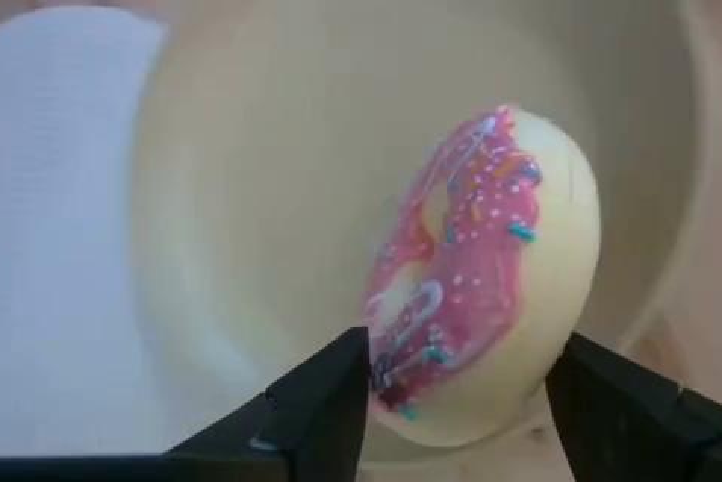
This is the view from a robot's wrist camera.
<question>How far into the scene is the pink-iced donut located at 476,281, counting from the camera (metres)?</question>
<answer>Approx. 0.085 metres</answer>
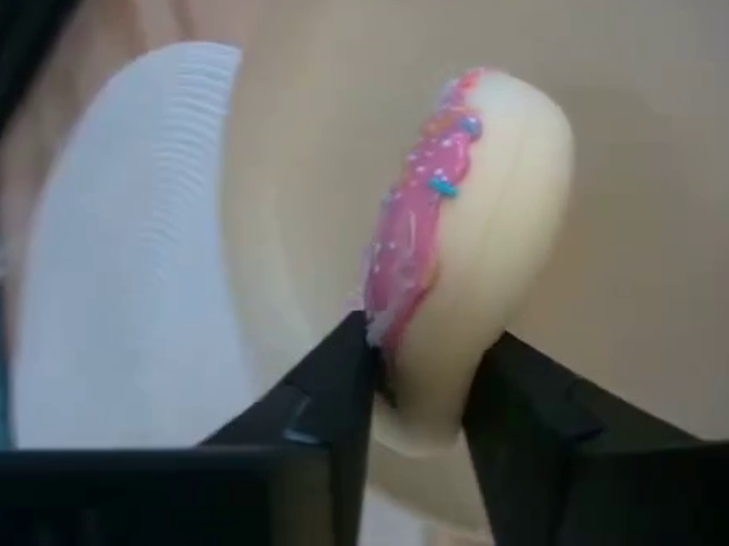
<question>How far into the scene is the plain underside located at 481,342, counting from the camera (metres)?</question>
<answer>Approx. 0.085 metres</answer>
